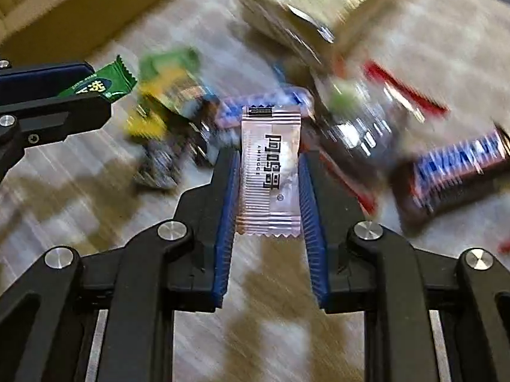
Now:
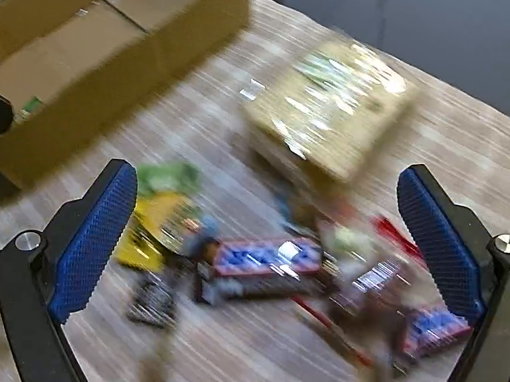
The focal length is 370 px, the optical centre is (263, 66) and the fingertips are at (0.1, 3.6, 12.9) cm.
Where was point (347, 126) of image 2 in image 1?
out of view
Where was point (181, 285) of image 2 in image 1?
[184, 151]
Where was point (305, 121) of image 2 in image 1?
out of view
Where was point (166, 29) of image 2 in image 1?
out of view
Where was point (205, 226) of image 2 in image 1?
[206, 94]
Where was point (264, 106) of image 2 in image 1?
out of view
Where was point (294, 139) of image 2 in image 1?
[281, 0]
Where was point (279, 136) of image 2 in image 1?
out of view
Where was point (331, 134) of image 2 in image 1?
out of view
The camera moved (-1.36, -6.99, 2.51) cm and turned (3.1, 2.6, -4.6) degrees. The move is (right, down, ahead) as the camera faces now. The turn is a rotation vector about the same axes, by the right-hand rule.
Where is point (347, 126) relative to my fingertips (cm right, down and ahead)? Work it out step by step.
Match in image 1: out of view, so can't triangulate
Depth by eye ≈ 21.0 cm
Right of the camera ≈ 4.9 cm
Down from the camera ≈ 3.5 cm
From the fingertips = (right, down, depth) − fingertips = (4.9, 3.5, 21.0) − (0.1, 3.6, 12.9) = (4.8, -0.1, 8.1) cm
Is that point where the fingertips would close? no
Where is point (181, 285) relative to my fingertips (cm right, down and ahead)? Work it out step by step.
Match in image 1: (184, 151)
Lens distortion: too large to triangulate
Depth by eye ≈ 18.5 cm
Right of the camera ≈ -4.8 cm
Down from the camera ≈ 12.8 cm
From the fingertips = (right, down, depth) − fingertips = (-4.8, 12.8, 18.5) − (0.1, 3.6, 12.9) = (-4.9, 9.2, 5.6) cm
Is that point where the fingertips would close? no
